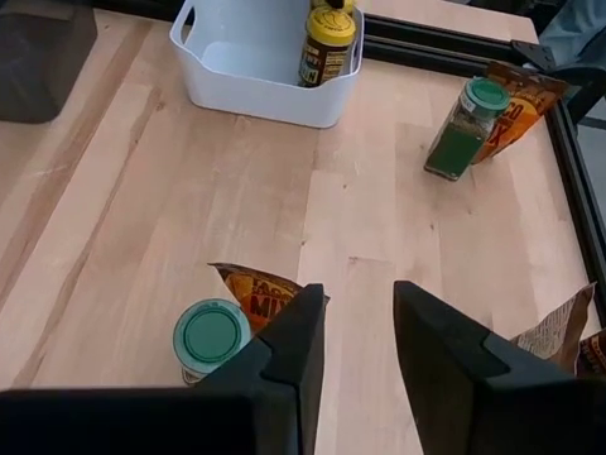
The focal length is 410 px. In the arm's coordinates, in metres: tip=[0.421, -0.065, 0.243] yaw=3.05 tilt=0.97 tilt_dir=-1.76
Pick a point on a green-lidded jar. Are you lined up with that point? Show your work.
Green-lidded jar: at (212, 329)
Going straight down, the gripper lands at: (283, 433)
Error right in the picture: about -0.052 m
Error up in the picture: about 0.040 m
Picture right, in the arm's axes = (cos(yaw), sin(yaw)) = (cos(3.05), sin(3.05)) = (-0.996, 0.091)
Picture up, in the arm's axes = (-sin(yaw), cos(yaw)) = (-0.091, -0.996)
Move = error right * picture right + error up * picture up = -0.052 * (-0.996, 0.091) + 0.040 * (-0.091, -0.996) = (0.048, -0.045) m
Target = tip + move = (0.421, -0.065) + (0.048, -0.045) = (0.469, -0.110) m
Length of the move = sqrt(0.048^2 + (-0.045)^2) = 0.066 m
Lined up (within 0.02 m)? 0.066 >= 0.02, so no
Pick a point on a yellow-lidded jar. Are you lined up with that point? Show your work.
Yellow-lidded jar: at (330, 23)
Going straight down, the gripper lands at: (283, 433)
Error right in the picture: about 0.021 m
Error up in the picture: about 0.345 m
Picture right, in the arm's axes = (cos(yaw), sin(yaw)) = (cos(3.05), sin(3.05)) = (-0.996, 0.091)
Picture up, in the arm's axes = (-sin(yaw), cos(yaw)) = (-0.091, -0.996)
Move = error right * picture right + error up * picture up = 0.021 * (-0.996, 0.091) + 0.345 * (-0.091, -0.996) = (-0.052, -0.342) m
Target = tip + move = (0.421, -0.065) + (-0.052, -0.342) = (0.369, -0.407) m
Length of the move = sqrt((-0.052)^2 + (-0.342)^2) = 0.346 m
Lined up (within 0.02 m)? 0.346 >= 0.02, so no
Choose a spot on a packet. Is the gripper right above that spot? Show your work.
Packet: at (534, 89)
Going straight down, the gripper lands at: (283, 433)
Error right in the picture: about 0.224 m
Error up in the picture: about 0.292 m
Picture right, in the arm's axes = (cos(yaw), sin(yaw)) = (cos(3.05), sin(3.05)) = (-0.996, 0.091)
Picture up, in the arm's axes = (-sin(yaw), cos(yaw)) = (-0.091, -0.996)
Move = error right * picture right + error up * picture up = 0.224 * (-0.996, 0.091) + 0.292 * (-0.091, -0.996) = (-0.250, -0.270) m
Target = tip + move = (0.421, -0.065) + (-0.250, -0.270) = (0.171, -0.335) m
Length of the move = sqrt((-0.250)^2 + (-0.270)^2) = 0.368 m
Lined up (within 0.02 m)? 0.368 >= 0.02, so no
